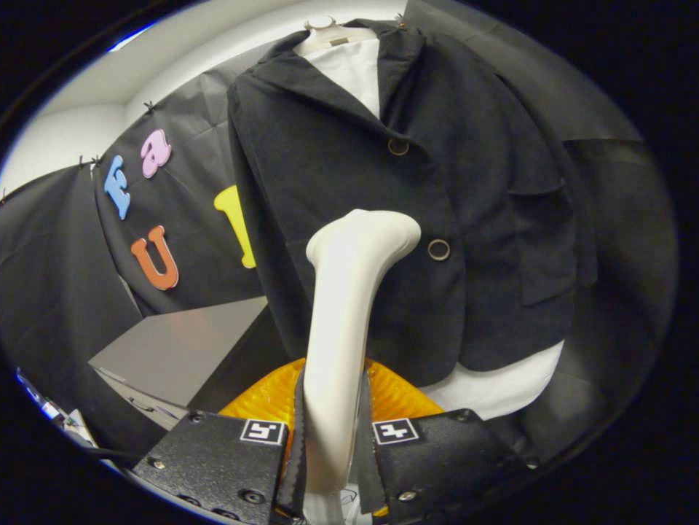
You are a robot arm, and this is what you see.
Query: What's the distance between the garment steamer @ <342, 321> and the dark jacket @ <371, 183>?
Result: 18.4 cm
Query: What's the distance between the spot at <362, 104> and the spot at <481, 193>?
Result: 17.0 cm
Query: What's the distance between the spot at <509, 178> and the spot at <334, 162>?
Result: 20.3 cm
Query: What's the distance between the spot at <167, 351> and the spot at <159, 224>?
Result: 75.8 cm
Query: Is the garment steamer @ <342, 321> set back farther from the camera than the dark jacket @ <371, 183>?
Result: no
